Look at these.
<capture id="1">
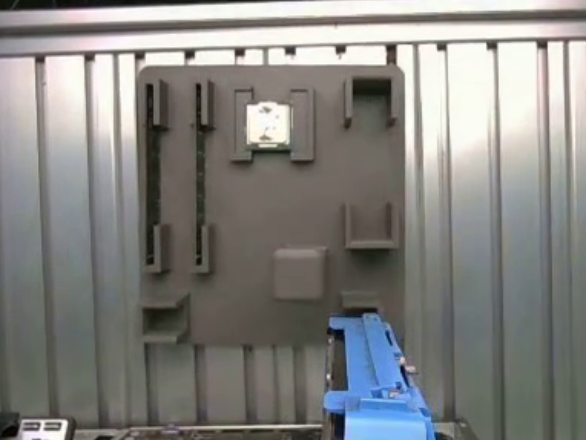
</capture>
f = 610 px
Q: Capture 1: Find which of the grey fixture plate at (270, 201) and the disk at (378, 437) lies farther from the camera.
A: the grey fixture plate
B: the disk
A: A
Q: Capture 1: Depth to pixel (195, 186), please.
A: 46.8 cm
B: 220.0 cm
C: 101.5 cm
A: A
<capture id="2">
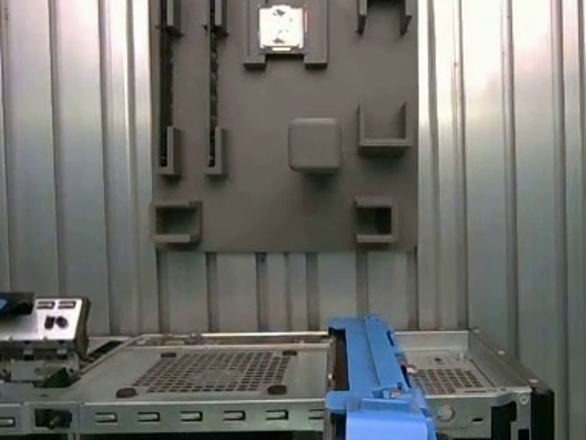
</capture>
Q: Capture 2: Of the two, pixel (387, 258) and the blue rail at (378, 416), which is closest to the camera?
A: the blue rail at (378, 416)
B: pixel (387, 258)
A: A
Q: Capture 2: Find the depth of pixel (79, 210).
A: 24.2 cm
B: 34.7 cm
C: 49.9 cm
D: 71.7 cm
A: C
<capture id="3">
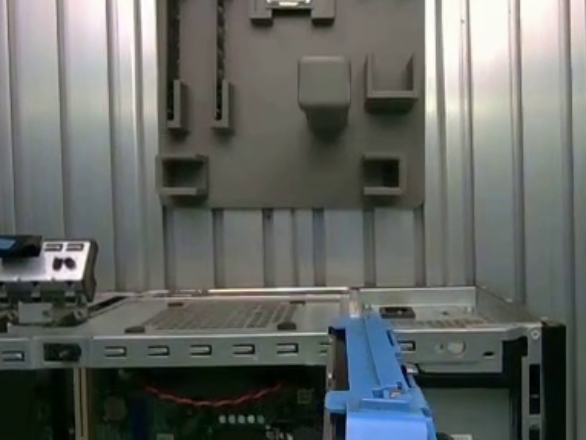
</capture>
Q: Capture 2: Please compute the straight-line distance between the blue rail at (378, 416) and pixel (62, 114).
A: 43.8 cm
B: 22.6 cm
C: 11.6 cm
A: A
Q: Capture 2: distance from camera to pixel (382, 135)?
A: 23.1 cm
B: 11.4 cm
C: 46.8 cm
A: C
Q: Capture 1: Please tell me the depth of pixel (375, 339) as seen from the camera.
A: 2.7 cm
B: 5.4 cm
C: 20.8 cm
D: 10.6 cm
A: C
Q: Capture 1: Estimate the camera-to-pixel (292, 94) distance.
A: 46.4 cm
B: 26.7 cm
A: A
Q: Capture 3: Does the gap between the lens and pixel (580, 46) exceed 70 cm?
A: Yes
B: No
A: B
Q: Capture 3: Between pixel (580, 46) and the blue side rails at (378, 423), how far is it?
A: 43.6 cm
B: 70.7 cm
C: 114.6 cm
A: A
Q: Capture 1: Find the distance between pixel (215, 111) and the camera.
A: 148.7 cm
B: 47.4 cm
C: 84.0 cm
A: B
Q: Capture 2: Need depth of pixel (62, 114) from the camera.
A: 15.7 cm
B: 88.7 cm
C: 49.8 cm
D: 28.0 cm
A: C
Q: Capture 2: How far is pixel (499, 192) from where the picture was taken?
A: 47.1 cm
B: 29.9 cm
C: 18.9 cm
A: A
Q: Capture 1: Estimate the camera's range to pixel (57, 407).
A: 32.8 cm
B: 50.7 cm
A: B
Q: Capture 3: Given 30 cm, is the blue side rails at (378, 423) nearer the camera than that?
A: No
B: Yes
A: B
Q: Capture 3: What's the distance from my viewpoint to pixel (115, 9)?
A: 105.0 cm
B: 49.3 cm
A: B
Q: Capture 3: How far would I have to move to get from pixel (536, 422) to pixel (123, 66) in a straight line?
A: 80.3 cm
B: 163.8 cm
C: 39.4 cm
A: C
